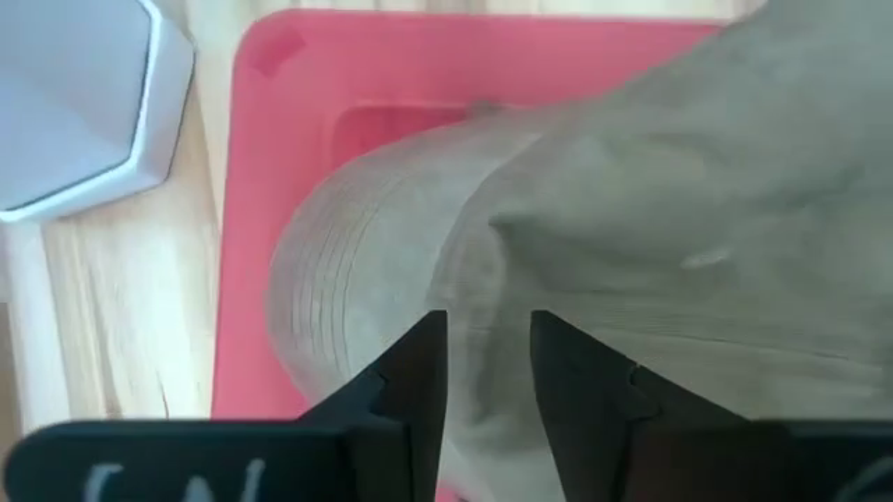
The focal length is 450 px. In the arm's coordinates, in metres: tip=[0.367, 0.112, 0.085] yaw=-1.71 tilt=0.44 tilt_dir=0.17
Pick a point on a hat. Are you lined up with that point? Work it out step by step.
Hat: pixel (656, 251)
Going straight down, the gripper lands at: (492, 333)
Error right in the image ≈ 0.041 m
Error up in the image ≈ 0.020 m
Image right, in the arm's axes = (cos(yaw), sin(yaw)) = (cos(-1.71), sin(-1.71)) = (-0.139, -0.990)
Image up, in the arm's axes = (-sin(yaw), cos(yaw)) = (0.990, -0.139)
Move = error right × image right + error up × image up = 0.041 × (-0.139, -0.990) + 0.020 × (0.990, -0.139) = (0.014, -0.043) m
New position = tip + move = (0.367, 0.112) + (0.014, -0.043) = (0.381, 0.069) m
Distance to move = √(0.014² + (-0.043)²) = 0.045 m
Lined up (within 0.02 m)? 0.045 ≥ 0.02, so no
